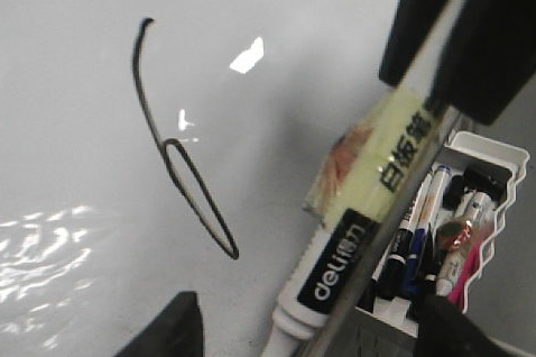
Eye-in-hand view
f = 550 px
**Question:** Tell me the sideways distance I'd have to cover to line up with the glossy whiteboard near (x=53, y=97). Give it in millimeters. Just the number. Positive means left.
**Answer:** 93

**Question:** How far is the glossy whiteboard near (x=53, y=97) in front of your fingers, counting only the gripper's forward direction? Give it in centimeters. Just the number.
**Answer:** 10.6

